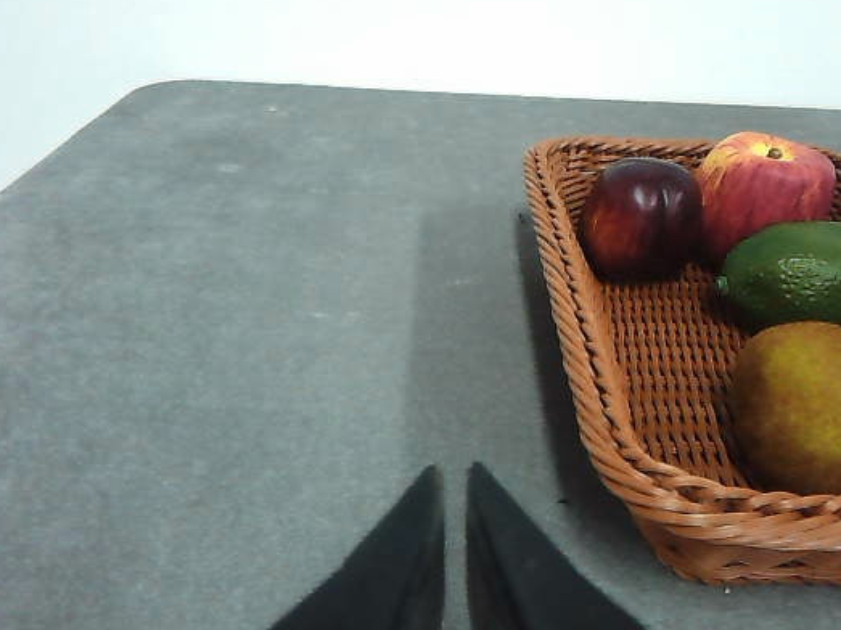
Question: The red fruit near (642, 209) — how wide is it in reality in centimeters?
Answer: 6.0 cm wide.

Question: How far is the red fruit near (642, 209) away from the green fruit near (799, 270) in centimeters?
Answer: Looks like 7.8 cm.

